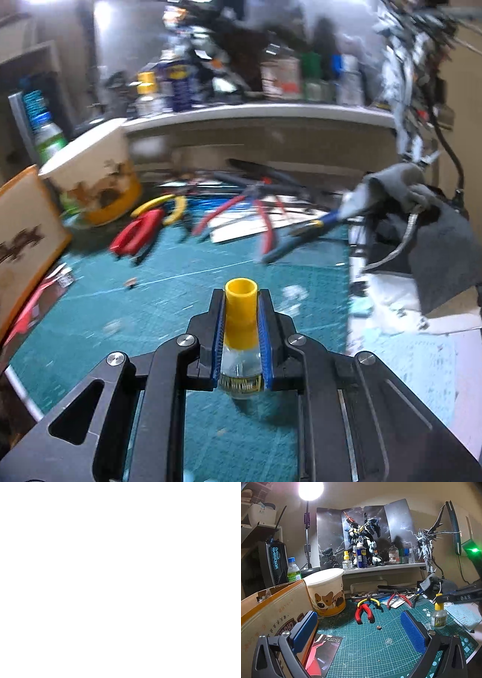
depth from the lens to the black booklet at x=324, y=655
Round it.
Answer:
About 17 centimeters.
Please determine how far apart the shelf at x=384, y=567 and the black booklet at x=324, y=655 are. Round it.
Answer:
The distance is about 40 centimeters.
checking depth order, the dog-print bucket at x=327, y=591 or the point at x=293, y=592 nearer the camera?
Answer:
The point at x=293, y=592, I think.
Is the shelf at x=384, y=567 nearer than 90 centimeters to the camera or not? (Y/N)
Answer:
Y.
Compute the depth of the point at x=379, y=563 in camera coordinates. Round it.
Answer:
Approximately 47 centimeters.
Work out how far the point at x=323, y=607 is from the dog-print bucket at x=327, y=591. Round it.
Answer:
Roughly 7 centimeters in a straight line.
